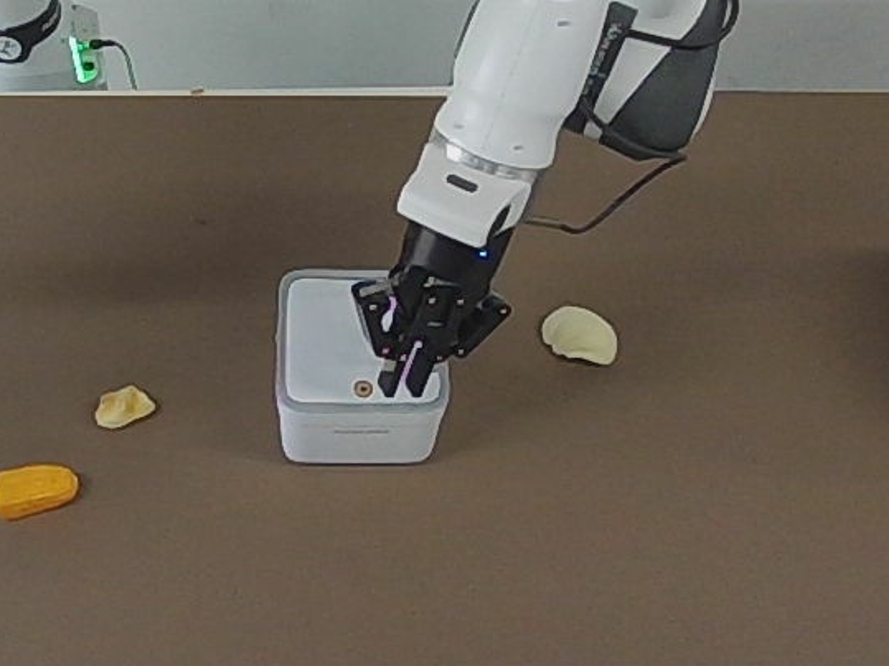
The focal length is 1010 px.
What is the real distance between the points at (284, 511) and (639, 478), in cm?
33.5
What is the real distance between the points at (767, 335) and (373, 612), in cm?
50.6
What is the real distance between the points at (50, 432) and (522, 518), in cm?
45.1
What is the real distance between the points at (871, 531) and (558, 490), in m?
0.28
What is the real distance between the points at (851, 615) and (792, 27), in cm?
147.1
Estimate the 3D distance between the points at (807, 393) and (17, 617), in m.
0.78
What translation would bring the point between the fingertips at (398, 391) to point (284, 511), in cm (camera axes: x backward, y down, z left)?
-9.6, 12.0, 9.8
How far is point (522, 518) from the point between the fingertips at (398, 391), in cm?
20.0
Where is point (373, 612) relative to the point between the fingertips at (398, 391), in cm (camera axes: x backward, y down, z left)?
-4.8, 19.6, 1.8
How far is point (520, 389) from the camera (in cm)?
100.9
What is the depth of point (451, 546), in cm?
91.0
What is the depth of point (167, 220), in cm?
112.6
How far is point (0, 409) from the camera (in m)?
0.98
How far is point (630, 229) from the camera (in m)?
1.13
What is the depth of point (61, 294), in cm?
106.1
